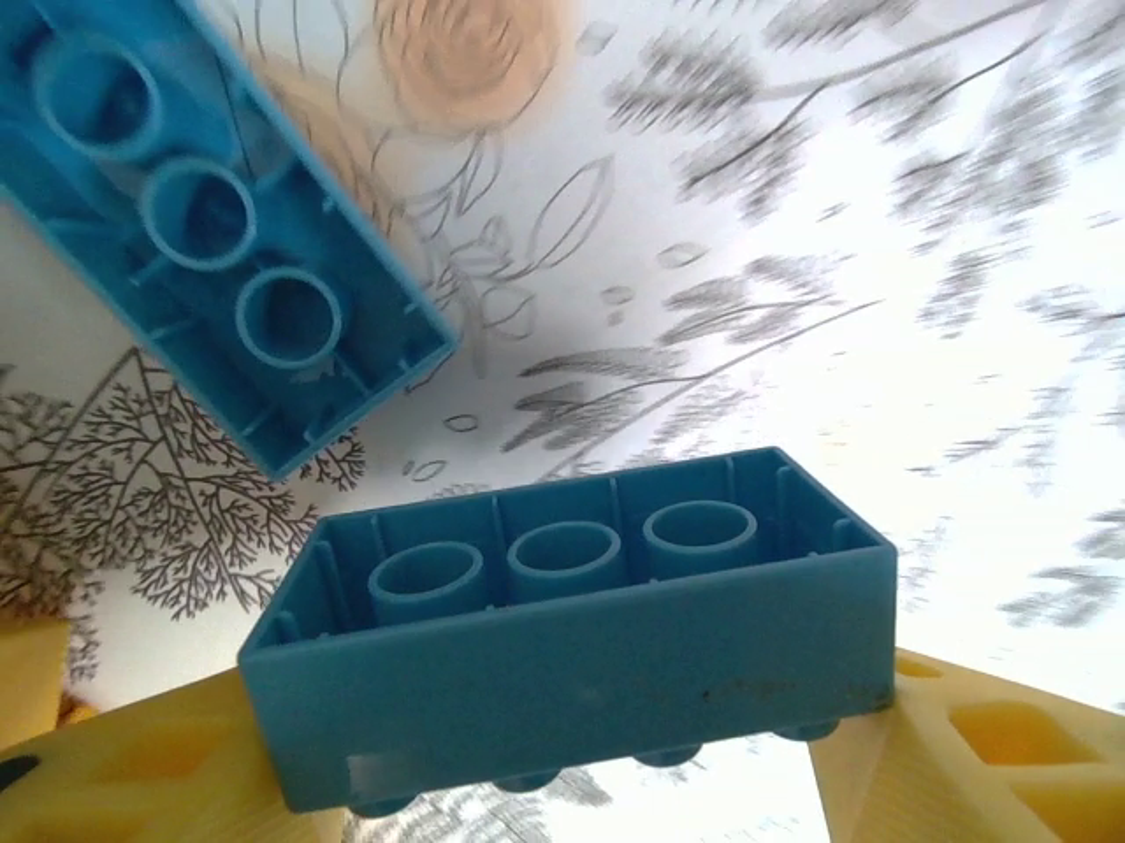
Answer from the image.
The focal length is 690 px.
The breadth of the blue lego is about 34 millimetres.
Tip to tip, the blue lego measures about 63 millimetres.
From where the picture was taken, the blue lego is about 64 millimetres away.
